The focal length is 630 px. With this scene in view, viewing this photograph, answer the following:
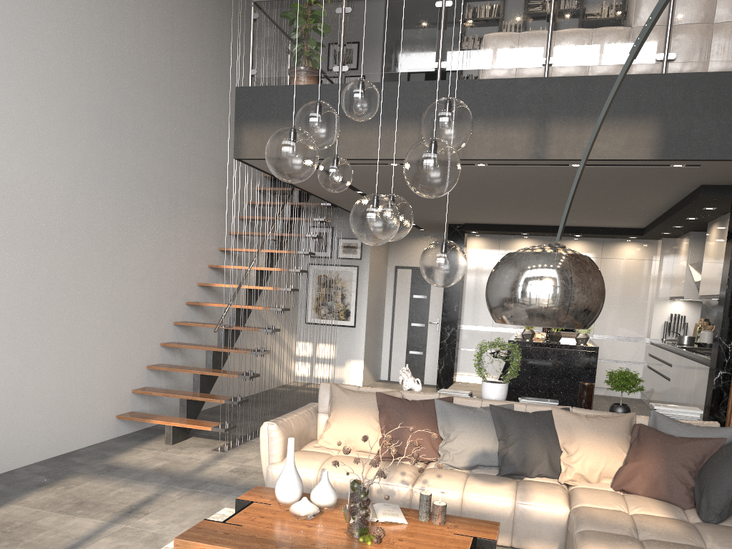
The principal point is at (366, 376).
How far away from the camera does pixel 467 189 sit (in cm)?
634

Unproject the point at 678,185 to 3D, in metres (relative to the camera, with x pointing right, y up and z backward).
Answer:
(2.73, 1.67, -5.48)

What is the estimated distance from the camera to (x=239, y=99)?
17.7 feet

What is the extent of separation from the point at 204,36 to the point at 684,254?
636 centimetres

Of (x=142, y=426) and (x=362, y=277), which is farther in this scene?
(x=362, y=277)

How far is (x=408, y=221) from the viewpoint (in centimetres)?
317

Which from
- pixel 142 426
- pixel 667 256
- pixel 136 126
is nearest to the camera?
pixel 136 126

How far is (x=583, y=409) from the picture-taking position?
456cm

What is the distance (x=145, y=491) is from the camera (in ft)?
15.2

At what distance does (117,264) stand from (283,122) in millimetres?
2070

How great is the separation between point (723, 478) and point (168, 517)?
3.43 m

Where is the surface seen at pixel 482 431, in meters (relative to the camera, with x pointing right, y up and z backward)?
(0.81, -0.39, -4.38)

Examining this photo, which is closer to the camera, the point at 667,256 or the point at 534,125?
the point at 534,125

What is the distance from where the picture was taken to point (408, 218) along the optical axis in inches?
124

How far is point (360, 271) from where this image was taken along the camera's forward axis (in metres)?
10.0

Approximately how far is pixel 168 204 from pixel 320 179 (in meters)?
3.92

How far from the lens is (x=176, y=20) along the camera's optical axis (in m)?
6.45

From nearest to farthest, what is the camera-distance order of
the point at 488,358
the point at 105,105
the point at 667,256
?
the point at 105,105 < the point at 667,256 < the point at 488,358

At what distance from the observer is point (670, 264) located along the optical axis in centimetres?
864

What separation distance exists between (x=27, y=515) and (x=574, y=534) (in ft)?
11.1

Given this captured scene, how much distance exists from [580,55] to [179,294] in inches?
181

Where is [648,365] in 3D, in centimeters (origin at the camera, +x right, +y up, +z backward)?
(396, 15, -878)

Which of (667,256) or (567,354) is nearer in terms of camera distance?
(567,354)
